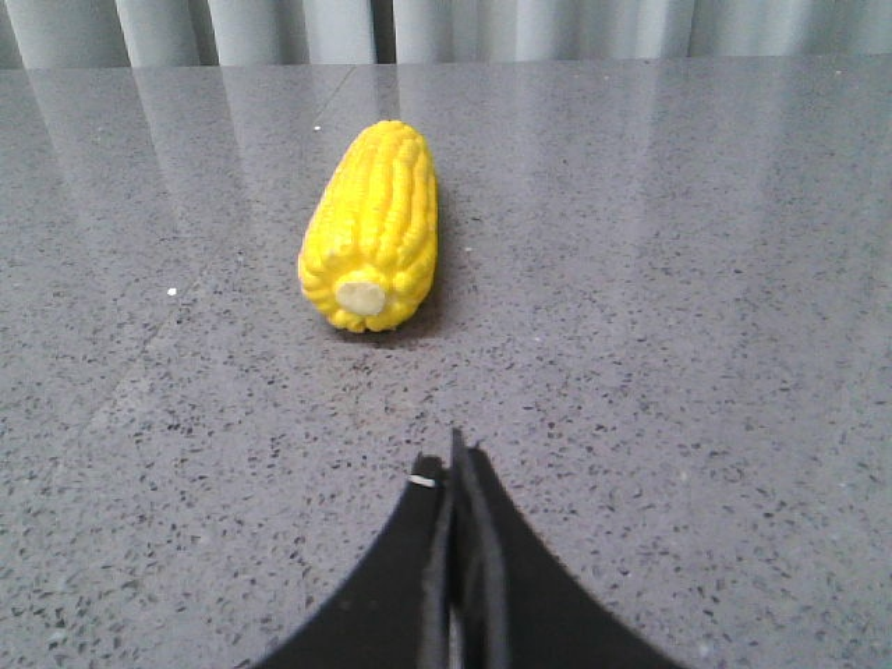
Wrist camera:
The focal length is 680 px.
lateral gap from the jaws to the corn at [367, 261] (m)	left 0.030
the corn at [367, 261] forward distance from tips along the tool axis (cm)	13.4
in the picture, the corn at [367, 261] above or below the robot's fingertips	above
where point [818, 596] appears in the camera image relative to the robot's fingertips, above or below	below
